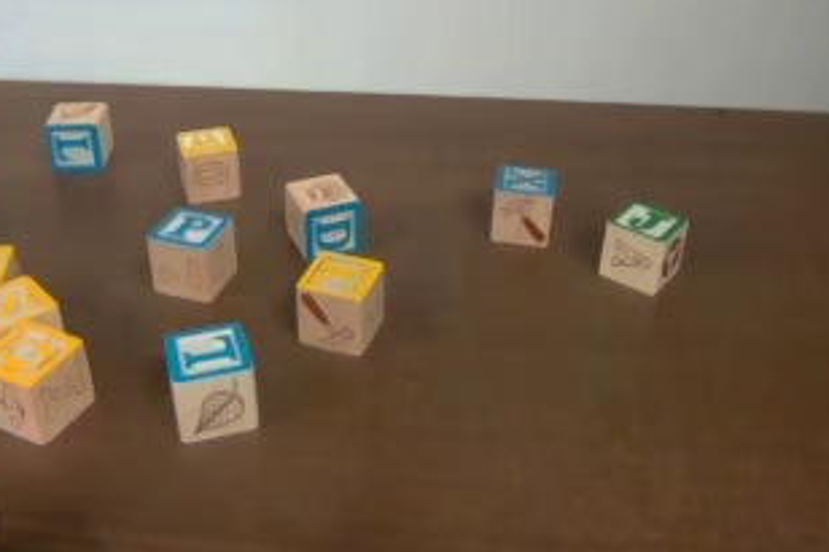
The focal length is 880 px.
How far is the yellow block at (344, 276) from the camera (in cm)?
37.7
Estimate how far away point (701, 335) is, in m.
0.40
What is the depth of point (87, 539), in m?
0.29
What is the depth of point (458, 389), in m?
0.36
